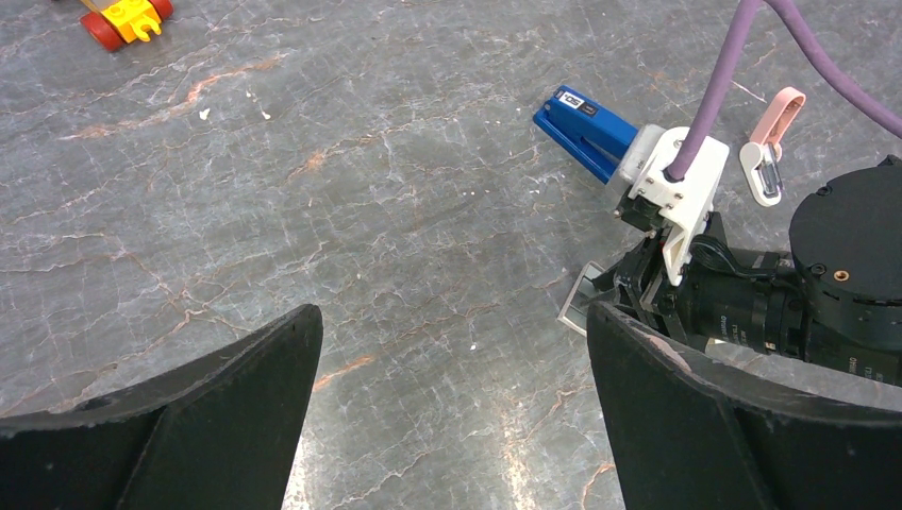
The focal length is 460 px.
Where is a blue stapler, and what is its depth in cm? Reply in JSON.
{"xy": [590, 132], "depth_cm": 40.5}
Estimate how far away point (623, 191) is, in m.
0.233
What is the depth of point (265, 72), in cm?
39.2
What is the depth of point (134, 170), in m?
0.348
